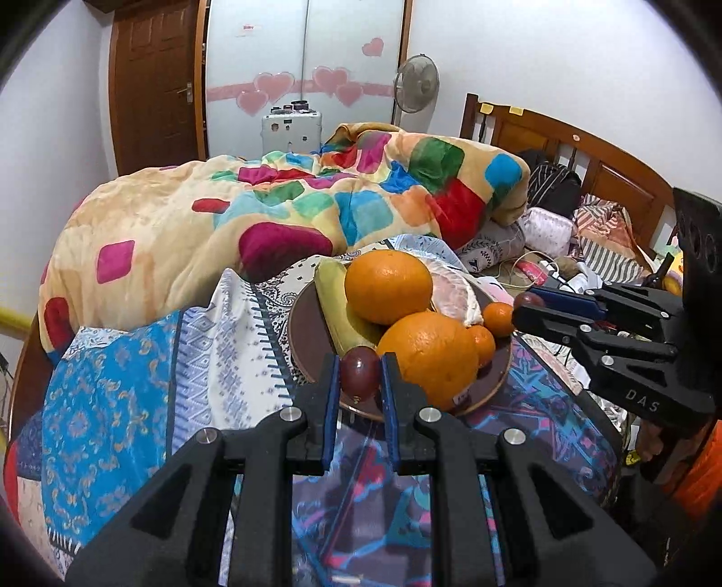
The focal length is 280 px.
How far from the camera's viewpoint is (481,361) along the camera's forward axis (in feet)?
0.625

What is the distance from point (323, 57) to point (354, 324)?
6.850ft

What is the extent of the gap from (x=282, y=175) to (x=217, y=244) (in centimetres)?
51.4

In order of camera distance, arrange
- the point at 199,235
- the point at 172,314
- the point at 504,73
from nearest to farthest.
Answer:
the point at 172,314
the point at 199,235
the point at 504,73

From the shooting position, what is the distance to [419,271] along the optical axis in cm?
18.6

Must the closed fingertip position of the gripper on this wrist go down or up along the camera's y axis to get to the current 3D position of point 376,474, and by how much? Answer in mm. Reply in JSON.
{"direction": "down", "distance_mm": 80}

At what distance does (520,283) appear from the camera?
669 millimetres

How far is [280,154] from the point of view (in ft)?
3.050

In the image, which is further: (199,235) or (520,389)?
(199,235)

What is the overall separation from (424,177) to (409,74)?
1.185 m

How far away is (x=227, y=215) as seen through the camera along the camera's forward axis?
420 millimetres

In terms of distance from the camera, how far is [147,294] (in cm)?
34.7

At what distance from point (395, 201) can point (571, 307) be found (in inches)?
18.95

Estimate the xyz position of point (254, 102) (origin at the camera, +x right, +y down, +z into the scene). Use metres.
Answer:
(-0.730, -1.278, 1.462)

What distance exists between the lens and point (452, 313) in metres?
0.208

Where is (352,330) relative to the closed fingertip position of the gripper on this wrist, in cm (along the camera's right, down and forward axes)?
(-0.6, -0.7, 6.4)

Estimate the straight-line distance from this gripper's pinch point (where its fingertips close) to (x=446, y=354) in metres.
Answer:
0.049

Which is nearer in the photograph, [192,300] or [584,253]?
[192,300]

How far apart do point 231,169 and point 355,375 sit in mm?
859

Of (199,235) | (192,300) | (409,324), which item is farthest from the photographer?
(199,235)

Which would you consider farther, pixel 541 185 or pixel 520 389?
pixel 541 185

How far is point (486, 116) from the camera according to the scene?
4.032 feet

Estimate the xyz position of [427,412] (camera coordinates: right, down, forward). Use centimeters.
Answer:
(2.0, 3.6, 7.6)

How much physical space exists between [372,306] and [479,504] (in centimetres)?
14.2

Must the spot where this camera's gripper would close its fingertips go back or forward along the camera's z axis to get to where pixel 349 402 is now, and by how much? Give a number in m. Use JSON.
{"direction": "forward", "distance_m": 0.037}

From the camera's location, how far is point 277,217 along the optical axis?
0.461 m

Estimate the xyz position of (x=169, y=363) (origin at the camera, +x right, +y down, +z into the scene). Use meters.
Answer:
(-0.166, 0.062, 0.192)
